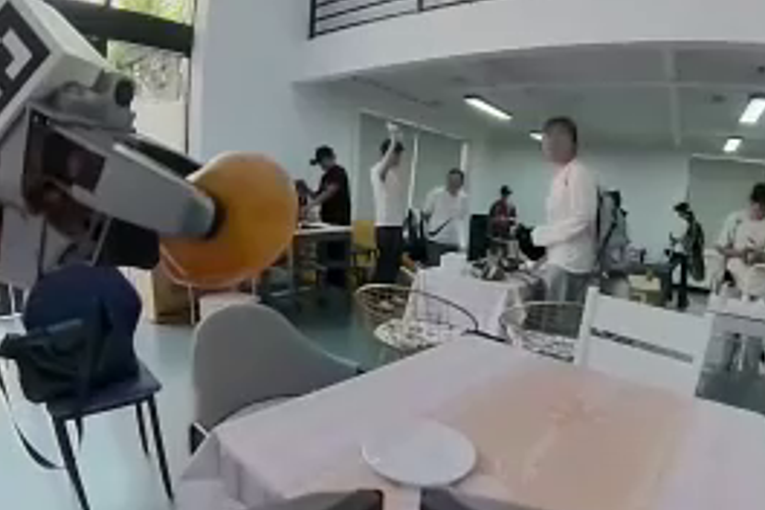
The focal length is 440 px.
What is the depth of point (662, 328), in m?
1.085
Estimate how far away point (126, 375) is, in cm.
132.8
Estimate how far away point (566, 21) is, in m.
3.026
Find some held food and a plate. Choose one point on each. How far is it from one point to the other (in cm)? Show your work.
Held food: pixel (236, 218), depth ≈ 22.2 cm
Plate: pixel (424, 453), depth ≈ 55.8 cm
Gap in the image plane ≈ 28.4 cm
Depth gap = 55.8 - 22.2 = 33.6 cm
Straight-line distance = √(gap in the image plane² + depth gap²) = √(28.4² + 33.6²) = 44.0 cm
